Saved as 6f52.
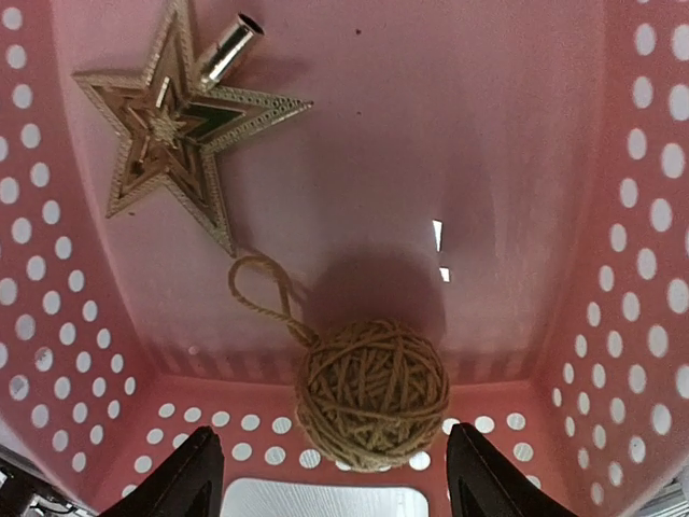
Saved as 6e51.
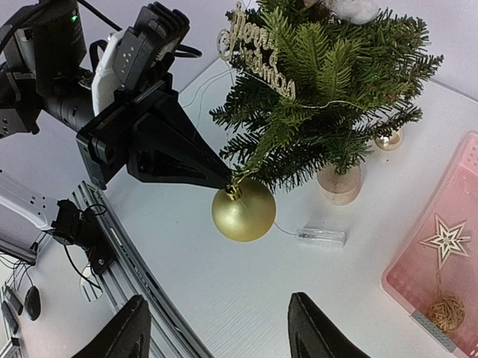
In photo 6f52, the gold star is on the left.
